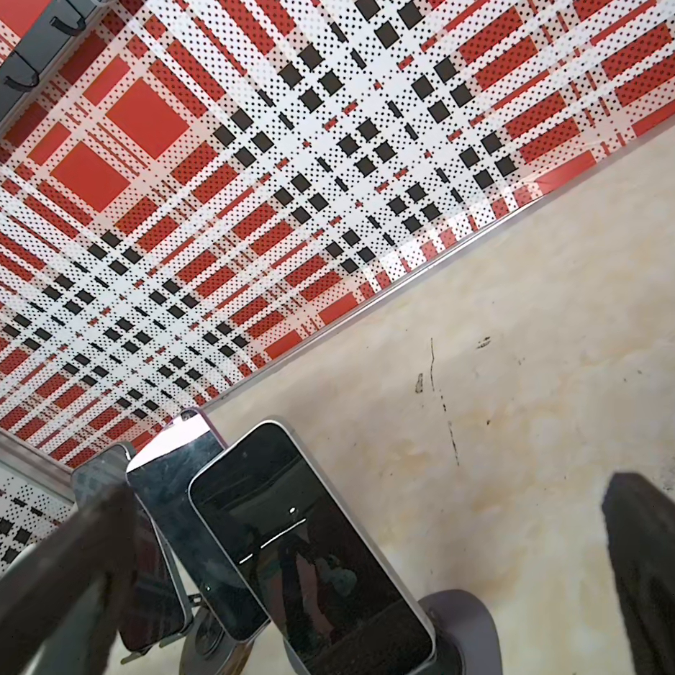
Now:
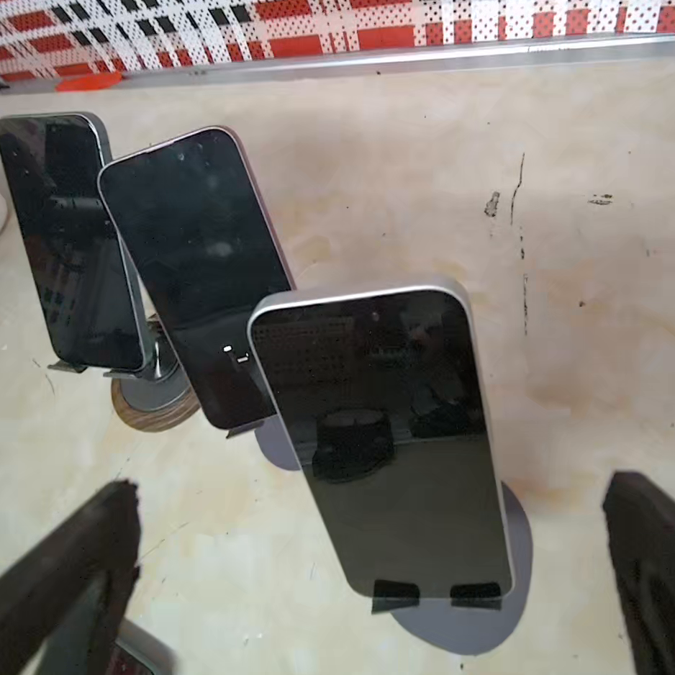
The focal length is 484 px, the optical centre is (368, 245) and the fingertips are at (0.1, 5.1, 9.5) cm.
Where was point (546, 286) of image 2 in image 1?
[463, 422]
